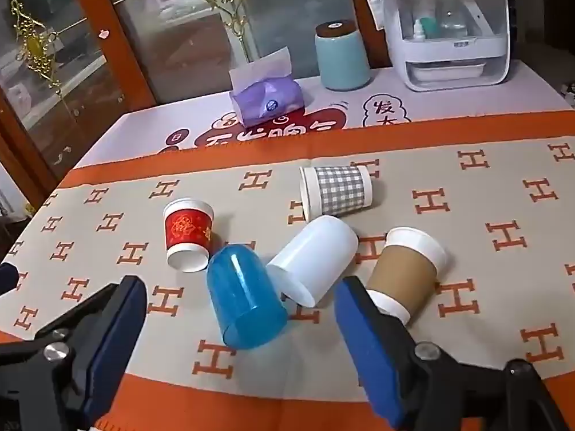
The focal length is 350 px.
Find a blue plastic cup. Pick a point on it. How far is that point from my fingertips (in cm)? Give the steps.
Where the fingertips would meet: at (243, 285), depth ≈ 12.9 cm
Blue plastic cup: at (250, 313), depth ≈ 31.3 cm
Ahead = object depth - fingertip depth = 31.3 - 12.9 = 18.4 cm
Right of the fingertips ≈ 0.8 cm
Down from the fingertips ≈ 7.9 cm
Straight-line distance = √(ahead² + right² + down²) = √(18.4² + 0.8² + 7.9²) = 20.0 cm
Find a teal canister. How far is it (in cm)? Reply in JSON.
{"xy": [339, 42], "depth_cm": 64.7}
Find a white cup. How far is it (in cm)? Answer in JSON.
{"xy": [317, 256], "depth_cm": 35.5}
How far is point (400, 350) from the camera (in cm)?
7.7
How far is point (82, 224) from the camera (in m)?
0.629
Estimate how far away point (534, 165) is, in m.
0.389
